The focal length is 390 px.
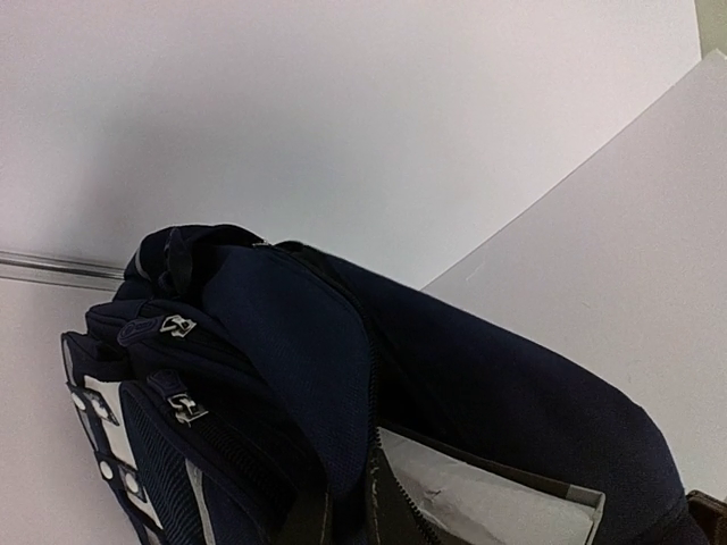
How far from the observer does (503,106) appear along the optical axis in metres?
0.520

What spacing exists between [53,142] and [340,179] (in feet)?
1.246

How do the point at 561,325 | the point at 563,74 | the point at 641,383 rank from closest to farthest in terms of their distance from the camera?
the point at 563,74, the point at 641,383, the point at 561,325

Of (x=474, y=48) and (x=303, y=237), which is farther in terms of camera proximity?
(x=303, y=237)

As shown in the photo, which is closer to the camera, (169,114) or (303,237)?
(169,114)

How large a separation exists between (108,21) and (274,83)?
0.187 meters

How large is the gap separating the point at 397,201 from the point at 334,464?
57.6 cm

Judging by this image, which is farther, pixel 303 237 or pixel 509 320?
pixel 509 320

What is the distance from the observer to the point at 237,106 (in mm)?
384

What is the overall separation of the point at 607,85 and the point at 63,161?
0.827 meters

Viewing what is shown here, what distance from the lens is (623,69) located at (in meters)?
0.510

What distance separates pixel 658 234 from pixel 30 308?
1.025 meters

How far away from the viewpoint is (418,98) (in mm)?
462

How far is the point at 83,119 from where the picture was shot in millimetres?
314

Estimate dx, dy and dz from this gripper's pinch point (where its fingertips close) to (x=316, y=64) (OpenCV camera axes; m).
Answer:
(-0.041, -0.267, 0.282)

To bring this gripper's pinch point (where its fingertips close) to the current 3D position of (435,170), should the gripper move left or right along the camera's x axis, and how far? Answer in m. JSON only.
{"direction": "right", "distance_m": 0.131}

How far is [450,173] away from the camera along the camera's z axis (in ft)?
2.022

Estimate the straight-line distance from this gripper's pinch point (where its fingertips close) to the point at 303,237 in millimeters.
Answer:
549

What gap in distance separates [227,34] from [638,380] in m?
0.831

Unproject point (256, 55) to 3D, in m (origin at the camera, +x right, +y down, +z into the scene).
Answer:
(-0.098, -0.211, 0.341)

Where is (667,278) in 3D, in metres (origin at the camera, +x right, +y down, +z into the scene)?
(0.584, 0.025, 0.557)

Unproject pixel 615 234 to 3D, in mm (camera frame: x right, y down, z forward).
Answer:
(516, -61, 644)

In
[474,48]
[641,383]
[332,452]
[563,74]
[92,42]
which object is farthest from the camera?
[641,383]

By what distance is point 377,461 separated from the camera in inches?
3.22

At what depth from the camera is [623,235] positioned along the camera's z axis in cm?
63.2

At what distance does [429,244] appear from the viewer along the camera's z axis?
796 mm

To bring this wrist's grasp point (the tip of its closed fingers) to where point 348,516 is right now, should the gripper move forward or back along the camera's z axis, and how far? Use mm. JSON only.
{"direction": "back", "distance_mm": 22}
